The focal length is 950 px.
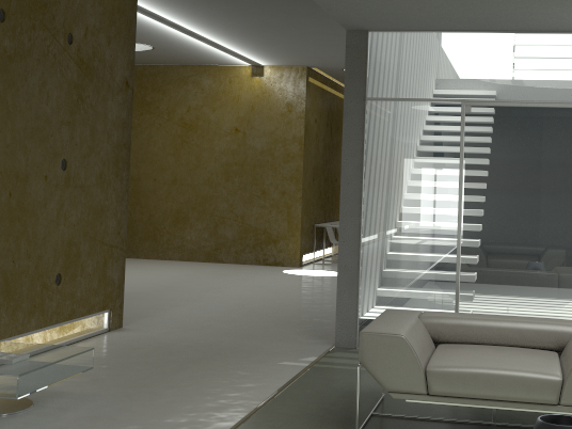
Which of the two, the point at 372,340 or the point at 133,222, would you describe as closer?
the point at 372,340

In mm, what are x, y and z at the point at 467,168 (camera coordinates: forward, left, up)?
(7756, -1506, 383)

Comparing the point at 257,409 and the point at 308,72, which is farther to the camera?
the point at 308,72

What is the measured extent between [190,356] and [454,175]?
2.59 meters

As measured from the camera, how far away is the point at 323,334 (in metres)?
8.75

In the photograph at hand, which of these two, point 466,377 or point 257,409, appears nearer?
point 466,377

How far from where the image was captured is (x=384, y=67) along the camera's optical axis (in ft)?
26.1

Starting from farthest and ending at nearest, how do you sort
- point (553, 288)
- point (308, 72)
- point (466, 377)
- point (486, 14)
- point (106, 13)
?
point (308, 72) > point (106, 13) > point (553, 288) > point (486, 14) > point (466, 377)

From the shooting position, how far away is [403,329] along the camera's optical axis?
5359 millimetres

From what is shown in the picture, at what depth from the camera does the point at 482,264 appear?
7744 mm

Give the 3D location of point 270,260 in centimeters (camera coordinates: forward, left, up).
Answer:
(1564, 25, -75)

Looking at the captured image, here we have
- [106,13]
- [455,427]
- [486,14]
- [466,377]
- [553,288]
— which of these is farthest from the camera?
[106,13]

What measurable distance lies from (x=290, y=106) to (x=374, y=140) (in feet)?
25.0

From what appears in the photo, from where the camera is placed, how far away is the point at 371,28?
7.86 meters

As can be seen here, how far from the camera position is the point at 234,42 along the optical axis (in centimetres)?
1310

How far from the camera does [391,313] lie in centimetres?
598

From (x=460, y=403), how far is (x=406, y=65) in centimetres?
358

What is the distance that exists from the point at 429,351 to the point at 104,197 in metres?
3.75

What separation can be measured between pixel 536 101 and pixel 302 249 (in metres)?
8.44

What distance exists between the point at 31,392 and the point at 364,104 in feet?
12.6

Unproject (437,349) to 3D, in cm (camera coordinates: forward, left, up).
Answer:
(567, -90, -80)

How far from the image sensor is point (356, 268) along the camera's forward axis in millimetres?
8051

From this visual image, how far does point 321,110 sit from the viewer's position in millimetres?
16668
